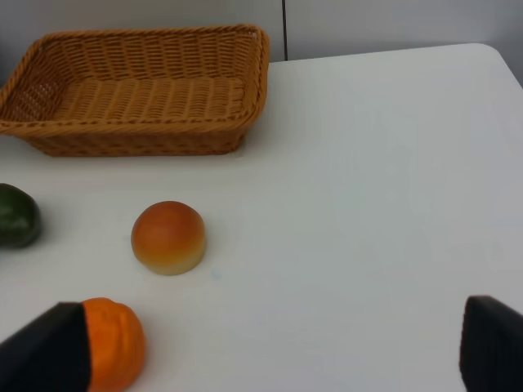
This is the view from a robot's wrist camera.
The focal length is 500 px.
Q: Determine the displacement, expressed in the gripper frame, that brings the fingertips to the citrus at <117, 347>.
A: 3.8 in to the left; 6.1 in down; 7.1 in forward.
